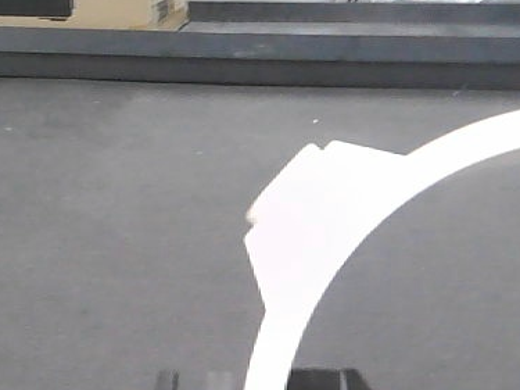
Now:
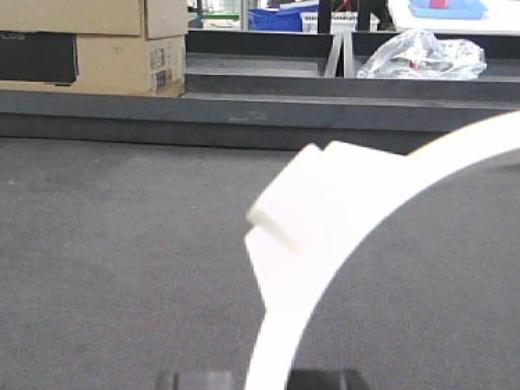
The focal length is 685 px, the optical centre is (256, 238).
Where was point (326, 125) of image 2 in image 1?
[339, 58]
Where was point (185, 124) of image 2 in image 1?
[188, 59]
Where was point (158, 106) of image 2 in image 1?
[160, 40]
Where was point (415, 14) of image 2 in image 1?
out of view
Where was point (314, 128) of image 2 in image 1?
[326, 61]
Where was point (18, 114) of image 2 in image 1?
[13, 52]
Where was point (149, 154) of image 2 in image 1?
[151, 93]
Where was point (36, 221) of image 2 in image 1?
[35, 171]
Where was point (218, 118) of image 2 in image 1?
[223, 53]
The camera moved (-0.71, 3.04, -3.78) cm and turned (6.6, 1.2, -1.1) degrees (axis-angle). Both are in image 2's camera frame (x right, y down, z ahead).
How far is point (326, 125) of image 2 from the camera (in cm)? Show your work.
Match in image 1: (339, 58)
Lens distortion: small
Without the rotation = (339, 58) rotated by (-6.6, -1.2, 1.1) degrees = (325, 142)
Shift in y = 142 - 125 = 17 px
Pixels from centre = 142 - 238 = -96 px
Depth = (focal length × move down - pixels from centre × move ahead) / shift = (685 × 3.04 - (-96) × (-3.78)) / 17 = (2082.4 - 362.88) / 17 = 1719.52 / 17 = 101.1 cm
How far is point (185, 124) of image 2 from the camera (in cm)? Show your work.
Match in image 1: (188, 59)
Lens distortion: small
Without the rotation = (188, 59) rotated by (-6.6, -1.2, 1.1) degrees = (178, 140)
Shift in y = 140 - 124 = 16 px
Pixels from centre = 140 - 238 = -98 px
Depth = (focal length × move down - pixels from centre × move ahead) / shift = (685 × 3.04 - (-98) × (-3.78)) / 16 = (2082.4 - 370.44) / 16 = 1711.96 / 16 = 107.0 cm
